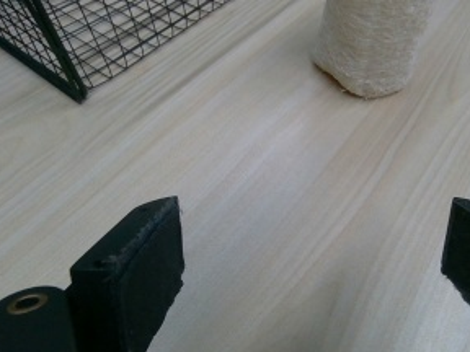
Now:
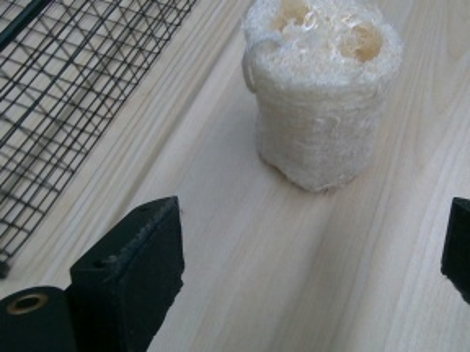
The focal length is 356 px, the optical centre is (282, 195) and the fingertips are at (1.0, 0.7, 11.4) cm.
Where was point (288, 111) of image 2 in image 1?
out of view
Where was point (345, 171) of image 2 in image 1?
[386, 82]
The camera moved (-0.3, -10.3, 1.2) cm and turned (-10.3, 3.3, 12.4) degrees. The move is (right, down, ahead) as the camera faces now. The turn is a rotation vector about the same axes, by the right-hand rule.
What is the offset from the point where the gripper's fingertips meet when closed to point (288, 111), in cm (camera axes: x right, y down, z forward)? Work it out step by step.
In image 1: out of view, so can't triangulate
Depth by eye ≈ 12.9 cm
Right of the camera = (x - centre x) * depth / focal length = (288 - 282) * 12.9 / 356 = 0.2 cm
Down from the camera = (y - centre y) * depth / focal length = (111 - 195) * 12.9 / 356 = -3.0 cm
From the fingertips = (right, down, depth) - fingertips = (0.2, -3.0, 12.9) - (1.0, 0.7, 11.4) = (-0.8, -3.7, 1.5) cm
Between the fingers? no
